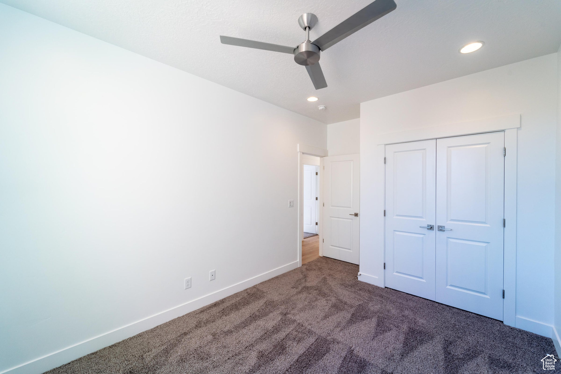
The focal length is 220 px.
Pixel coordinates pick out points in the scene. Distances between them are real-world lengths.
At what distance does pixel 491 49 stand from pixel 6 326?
14.9 feet

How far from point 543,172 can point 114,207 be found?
13.4 feet

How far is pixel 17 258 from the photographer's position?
1.60m

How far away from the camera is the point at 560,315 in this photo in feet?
6.07

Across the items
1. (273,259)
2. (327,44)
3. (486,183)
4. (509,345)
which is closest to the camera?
(327,44)

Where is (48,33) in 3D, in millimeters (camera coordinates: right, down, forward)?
(-1830, -1212, 1714)

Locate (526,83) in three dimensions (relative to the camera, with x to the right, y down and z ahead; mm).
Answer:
(2463, -1033, 2178)

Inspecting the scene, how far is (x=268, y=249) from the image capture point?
3.37 m

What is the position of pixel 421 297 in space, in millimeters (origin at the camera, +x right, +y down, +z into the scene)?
(1813, 1425, 2795)

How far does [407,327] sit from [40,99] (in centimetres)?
382

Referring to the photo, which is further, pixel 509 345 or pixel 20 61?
pixel 509 345

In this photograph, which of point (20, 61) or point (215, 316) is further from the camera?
point (215, 316)

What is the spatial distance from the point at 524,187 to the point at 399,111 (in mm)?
1529

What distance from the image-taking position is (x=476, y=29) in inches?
68.7

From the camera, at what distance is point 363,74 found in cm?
245

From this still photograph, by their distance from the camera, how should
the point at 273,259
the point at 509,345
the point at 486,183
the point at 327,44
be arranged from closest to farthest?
the point at 327,44
the point at 509,345
the point at 486,183
the point at 273,259

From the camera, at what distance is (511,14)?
1596 mm

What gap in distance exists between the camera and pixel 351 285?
315cm

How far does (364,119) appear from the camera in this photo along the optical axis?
326 cm

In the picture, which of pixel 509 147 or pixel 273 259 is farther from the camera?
pixel 273 259

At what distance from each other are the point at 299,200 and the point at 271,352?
2337 millimetres

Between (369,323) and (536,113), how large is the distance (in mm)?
2665

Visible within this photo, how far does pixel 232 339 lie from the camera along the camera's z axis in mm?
2051
